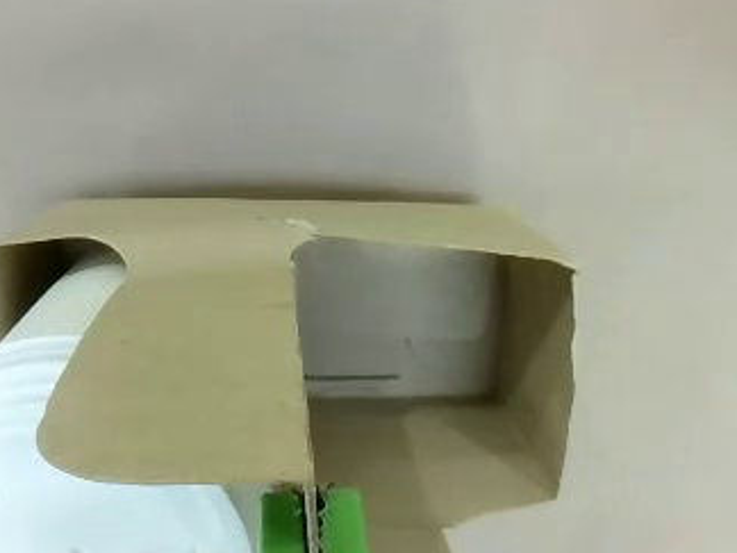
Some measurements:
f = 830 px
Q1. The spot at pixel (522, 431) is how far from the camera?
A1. about 32.0 cm

